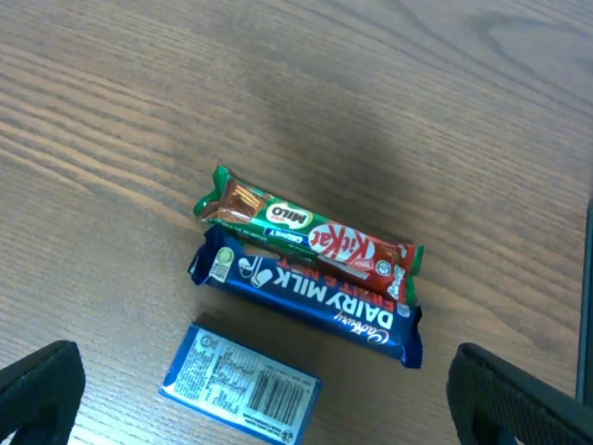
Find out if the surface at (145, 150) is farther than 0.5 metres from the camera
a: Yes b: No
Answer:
b
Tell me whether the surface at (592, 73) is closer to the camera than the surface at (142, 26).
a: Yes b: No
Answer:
b
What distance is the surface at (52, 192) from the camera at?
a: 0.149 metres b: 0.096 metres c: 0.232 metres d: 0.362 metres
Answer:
c
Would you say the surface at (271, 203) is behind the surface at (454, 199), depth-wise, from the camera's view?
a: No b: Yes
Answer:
a
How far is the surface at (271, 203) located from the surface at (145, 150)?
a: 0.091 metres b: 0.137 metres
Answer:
a
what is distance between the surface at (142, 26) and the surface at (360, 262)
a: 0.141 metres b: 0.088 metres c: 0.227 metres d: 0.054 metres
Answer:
c
